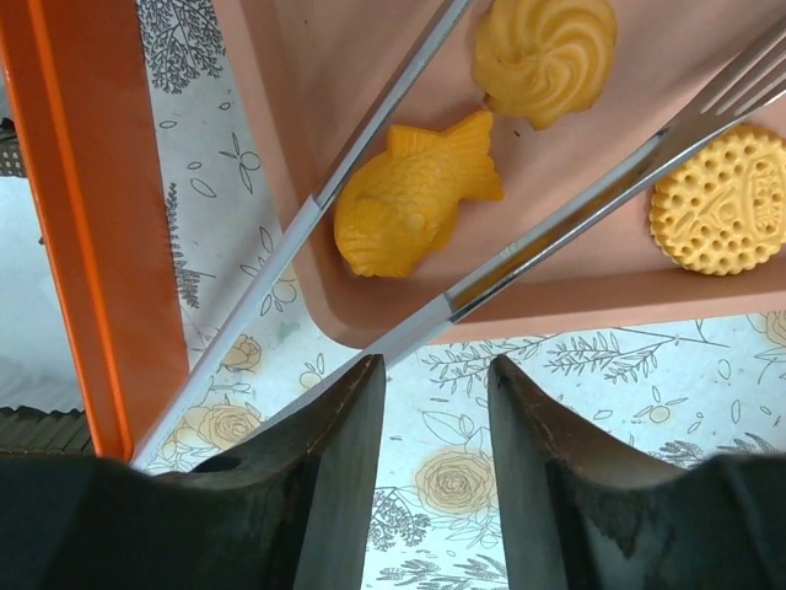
Input: Suppose a calibration error shifted a marker from the fish-shaped cookie to the swirl. In which direction is the shift, right or left?
A: right
B: left
Output: A
Input: Hooking the swirl and towing it rightward across the picture would take it which way, toward the centre or away from the centre?
A: away from the centre
B: toward the centre
Output: A
Input: A horizontal line sweeps down the photo from the top edge. Which of the fish-shaped cookie or the swirl does it touch first?
A: the swirl
B: the fish-shaped cookie
Output: A
